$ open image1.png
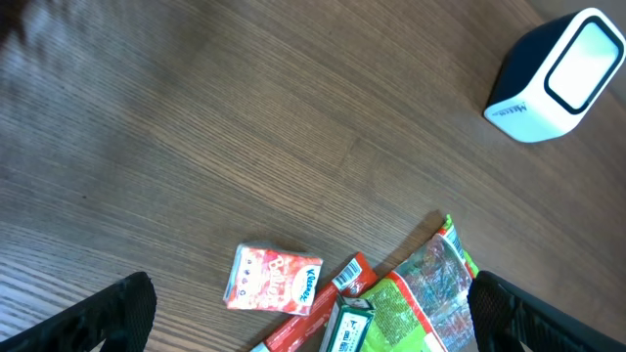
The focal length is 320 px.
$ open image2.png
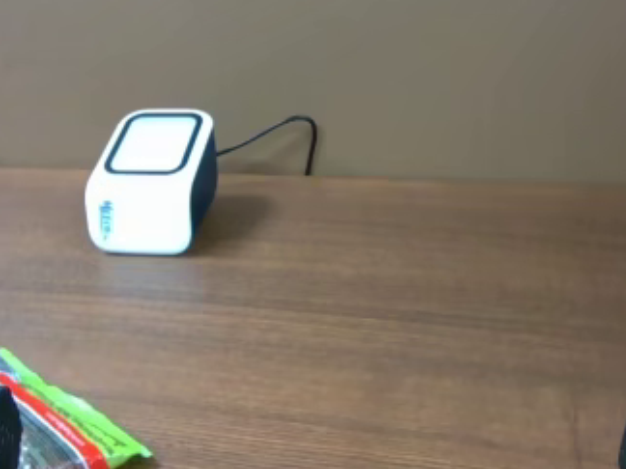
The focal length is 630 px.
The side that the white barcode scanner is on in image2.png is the left.
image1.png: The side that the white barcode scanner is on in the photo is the right.
